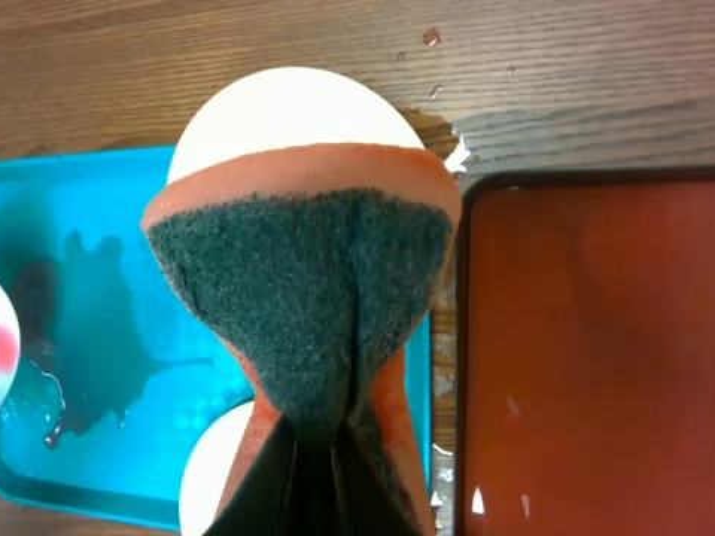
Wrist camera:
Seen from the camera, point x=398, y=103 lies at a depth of 0.314 meters.
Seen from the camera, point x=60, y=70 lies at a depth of 0.355 meters.
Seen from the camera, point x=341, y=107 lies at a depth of 0.292 meters.
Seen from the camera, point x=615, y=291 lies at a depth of 0.304 meters.
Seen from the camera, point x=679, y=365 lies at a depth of 0.304 meters.
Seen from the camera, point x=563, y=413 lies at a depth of 0.321 meters.
